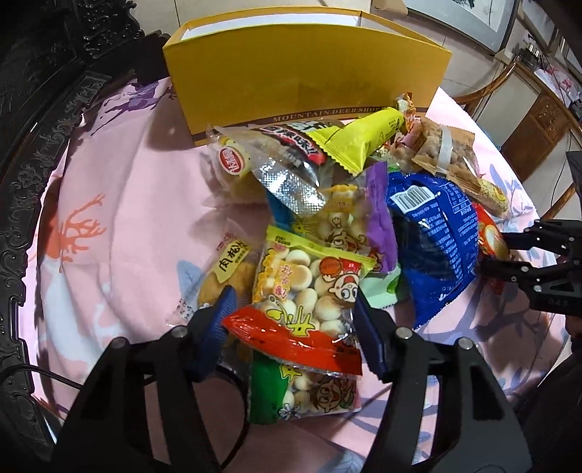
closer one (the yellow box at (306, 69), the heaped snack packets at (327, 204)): heaped snack packets
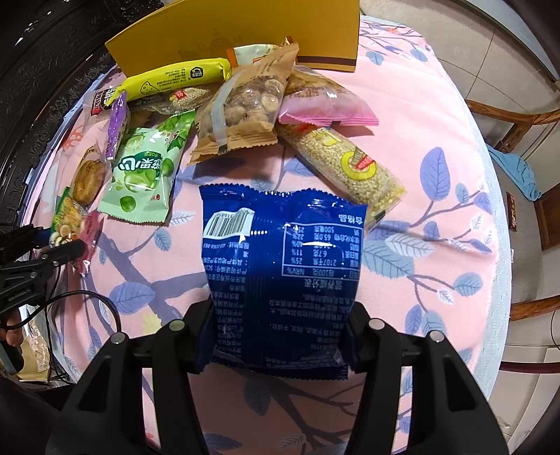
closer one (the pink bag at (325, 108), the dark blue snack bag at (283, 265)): dark blue snack bag
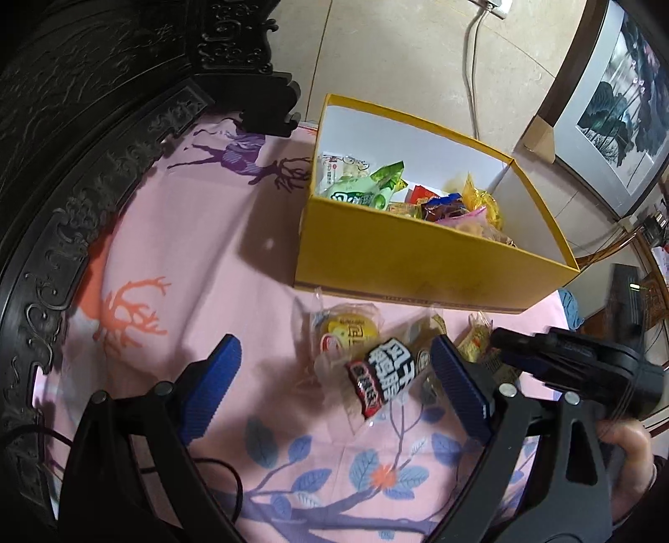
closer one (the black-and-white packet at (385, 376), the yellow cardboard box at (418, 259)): black-and-white packet
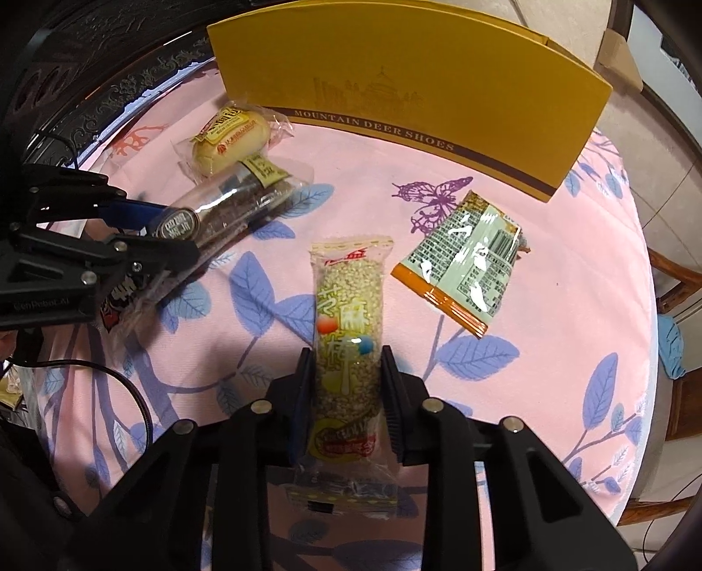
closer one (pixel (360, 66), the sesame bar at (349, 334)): sesame bar at (349, 334)
